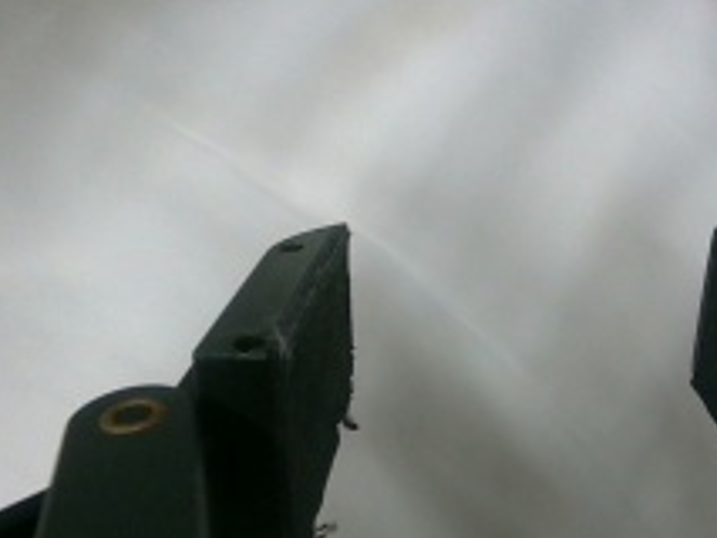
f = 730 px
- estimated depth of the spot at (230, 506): 0.08 m
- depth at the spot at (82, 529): 0.06 m
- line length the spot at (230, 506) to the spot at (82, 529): 0.02 m
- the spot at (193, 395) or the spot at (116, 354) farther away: The spot at (116, 354)
